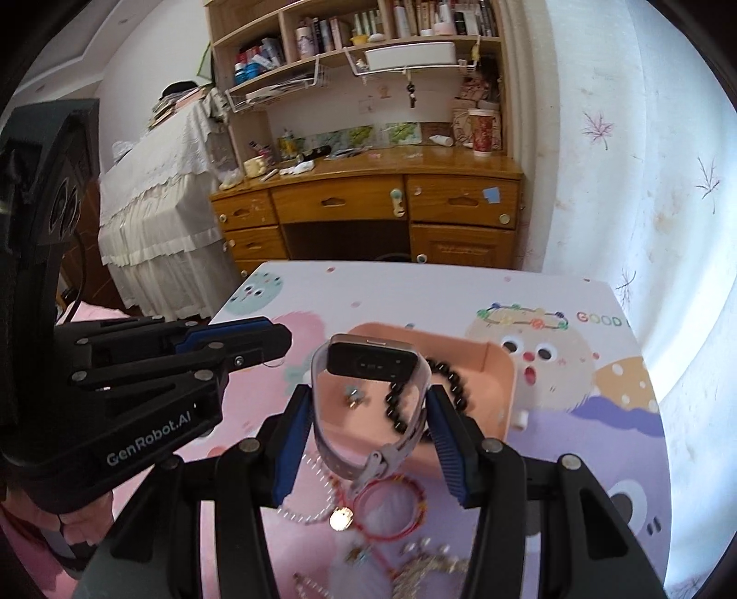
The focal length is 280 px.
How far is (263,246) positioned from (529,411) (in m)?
1.12

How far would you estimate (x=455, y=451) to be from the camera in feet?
0.26

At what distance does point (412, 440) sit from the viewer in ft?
0.38

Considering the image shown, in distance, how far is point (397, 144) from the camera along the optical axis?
3.621 feet

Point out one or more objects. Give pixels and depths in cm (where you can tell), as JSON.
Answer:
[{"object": "red cord bracelet", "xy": [392, 507]}, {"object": "pink smartwatch", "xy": [371, 364], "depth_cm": 13.1}, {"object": "tray", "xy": [500, 383], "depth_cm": 26.0}, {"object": "small earring", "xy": [353, 396], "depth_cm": 27.9}, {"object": "cartoon tablecloth", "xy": [461, 290], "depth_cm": 39.3}, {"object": "gold charm", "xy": [340, 519], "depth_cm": 19.4}]

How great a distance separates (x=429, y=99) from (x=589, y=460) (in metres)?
1.32

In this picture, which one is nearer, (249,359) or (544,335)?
(249,359)

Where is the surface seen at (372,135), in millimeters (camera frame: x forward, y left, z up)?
(1142, -15, 865)

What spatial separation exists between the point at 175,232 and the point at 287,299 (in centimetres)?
105.8

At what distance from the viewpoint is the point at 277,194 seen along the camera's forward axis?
90.8cm

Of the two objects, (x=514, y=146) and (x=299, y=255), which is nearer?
(x=514, y=146)

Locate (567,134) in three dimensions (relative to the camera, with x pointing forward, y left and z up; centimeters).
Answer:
(30.0, -32.2, 29.8)

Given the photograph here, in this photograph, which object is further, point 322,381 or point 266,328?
point 322,381

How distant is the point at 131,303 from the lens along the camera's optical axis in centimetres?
172.7

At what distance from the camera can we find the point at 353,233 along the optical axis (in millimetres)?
1310

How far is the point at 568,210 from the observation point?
37.3cm

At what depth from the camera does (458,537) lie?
169mm

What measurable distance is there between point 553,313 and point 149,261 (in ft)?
5.88
